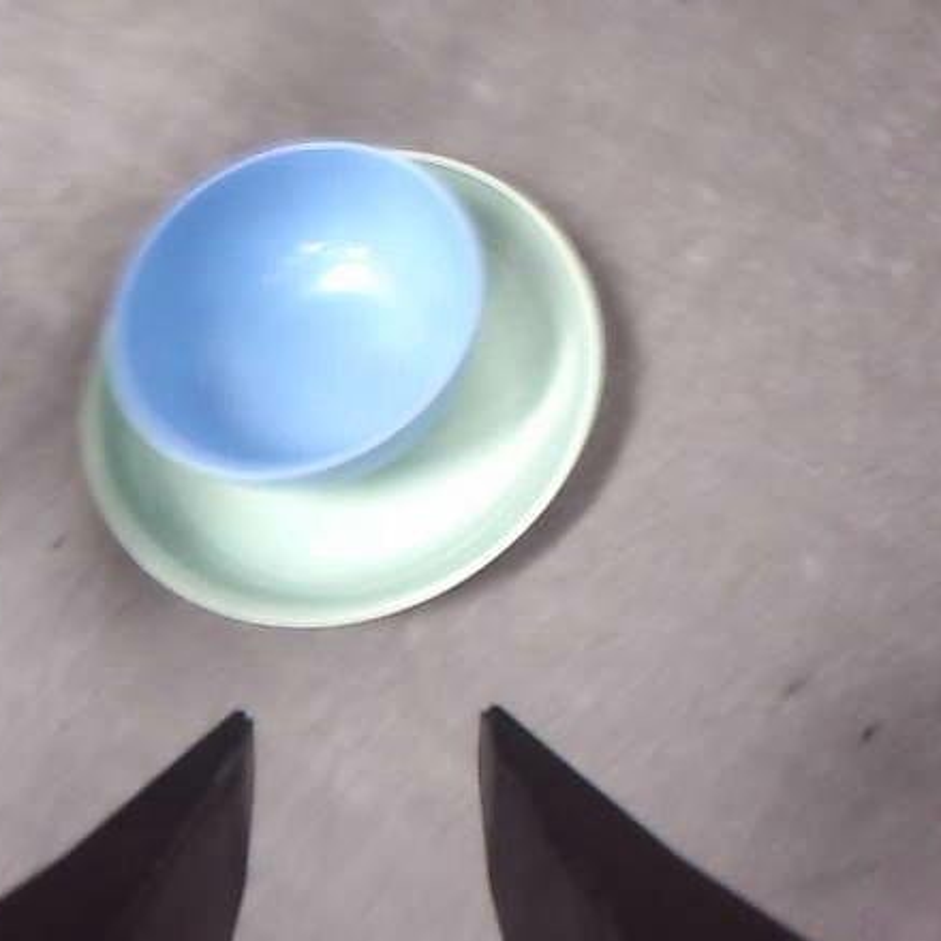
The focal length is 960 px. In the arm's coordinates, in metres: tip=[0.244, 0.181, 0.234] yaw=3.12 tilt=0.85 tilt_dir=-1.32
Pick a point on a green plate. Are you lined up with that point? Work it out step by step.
Green plate: at (356, 550)
Where the gripper would land if it went straight down: (550, 874)
Gap right in the picture ≈ -0.060 m
Gap up in the picture ≈ 0.111 m
Picture right, in the arm's axes = (cos(yaw), sin(yaw)) = (cos(3.12), sin(3.12)) = (-1.000, 0.022)
Picture up, in the arm's axes = (-sin(yaw), cos(yaw)) = (-0.022, -1.000)
Move = gap right × picture right + gap up × picture up = -0.060 × (-1.000, 0.022) + 0.111 × (-0.022, -1.000) = (0.058, -0.112) m
New position = tip + move = (0.244, 0.181) + (0.058, -0.112) = (0.302, 0.069) m
Distance to move = √(0.058² + (-0.112)²) = 0.126 m
Lined up (within 0.02 m)? 0.126 ≥ 0.02, so no
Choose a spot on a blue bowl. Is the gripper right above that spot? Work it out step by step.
Blue bowl: at (294, 319)
Where the gripper would land if it went straight down: (550, 874)
Gap right in the picture ≈ -0.084 m
Gap up in the picture ≈ 0.210 m
Picture right, in the arm's axes = (cos(yaw), sin(yaw)) = (cos(3.12), sin(3.12)) = (-1.000, 0.022)
Picture up, in the arm's axes = (-sin(yaw), cos(yaw)) = (-0.022, -1.000)
Move = gap right × picture right + gap up × picture up = -0.084 × (-1.000, 0.022) + 0.210 × (-0.022, -1.000) = (0.079, -0.212) m
New position = tip + move = (0.244, 0.181) + (0.079, -0.212) = (0.323, -0.031) m
Distance to move = √(0.079² + (-0.212)²) = 0.226 m
Lined up (within 0.02 m)? 0.226 ≥ 0.02, so no
